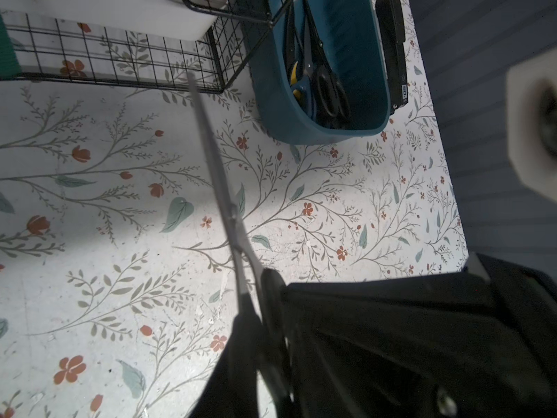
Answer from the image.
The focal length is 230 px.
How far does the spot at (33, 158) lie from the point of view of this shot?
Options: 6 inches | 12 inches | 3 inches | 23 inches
6 inches
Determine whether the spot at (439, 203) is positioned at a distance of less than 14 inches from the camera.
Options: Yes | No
No
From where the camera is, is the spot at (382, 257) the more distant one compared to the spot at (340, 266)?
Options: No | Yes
Yes
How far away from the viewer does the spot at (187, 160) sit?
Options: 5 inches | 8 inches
8 inches
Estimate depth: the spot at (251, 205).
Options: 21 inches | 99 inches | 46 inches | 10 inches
10 inches
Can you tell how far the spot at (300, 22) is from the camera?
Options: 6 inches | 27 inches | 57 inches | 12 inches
12 inches
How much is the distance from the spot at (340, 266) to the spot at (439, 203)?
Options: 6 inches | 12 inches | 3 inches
12 inches
